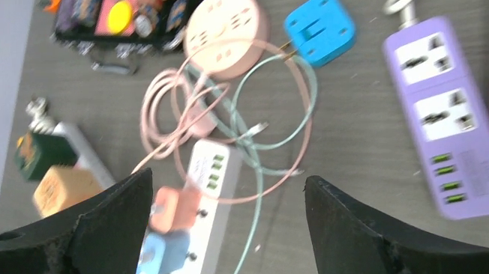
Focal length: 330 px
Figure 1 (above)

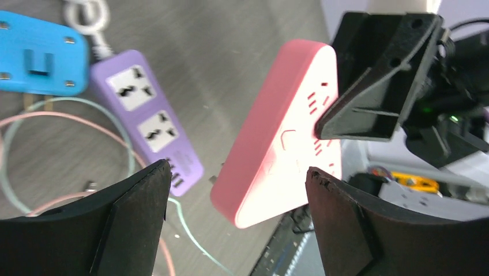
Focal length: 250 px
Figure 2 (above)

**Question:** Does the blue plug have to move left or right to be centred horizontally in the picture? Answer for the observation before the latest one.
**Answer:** left

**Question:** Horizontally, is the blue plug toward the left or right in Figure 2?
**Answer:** left

